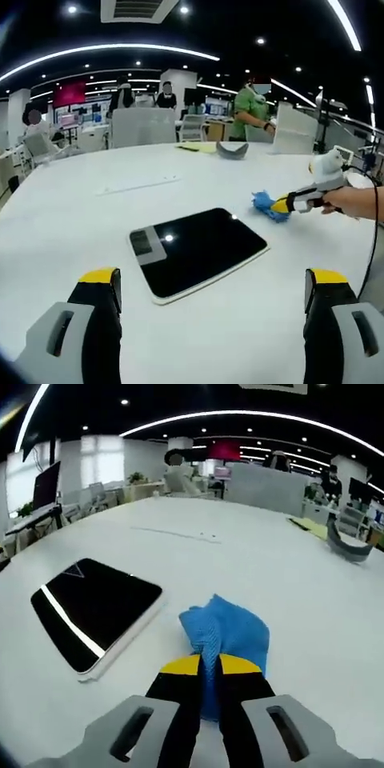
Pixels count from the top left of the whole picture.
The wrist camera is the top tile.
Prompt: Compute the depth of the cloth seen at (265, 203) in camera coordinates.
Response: The camera is 14.8 inches from the cloth seen at (265, 203).

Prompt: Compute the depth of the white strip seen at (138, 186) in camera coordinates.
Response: The camera is 19.9 inches from the white strip seen at (138, 186).

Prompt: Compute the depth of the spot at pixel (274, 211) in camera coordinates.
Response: The camera is 14.2 inches from the spot at pixel (274, 211).

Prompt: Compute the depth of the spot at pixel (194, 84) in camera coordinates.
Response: The camera is 207.1 inches from the spot at pixel (194, 84).

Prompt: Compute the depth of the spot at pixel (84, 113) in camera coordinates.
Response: The camera is 182.1 inches from the spot at pixel (84, 113).

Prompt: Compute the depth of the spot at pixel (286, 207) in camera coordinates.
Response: The camera is 12.9 inches from the spot at pixel (286, 207).

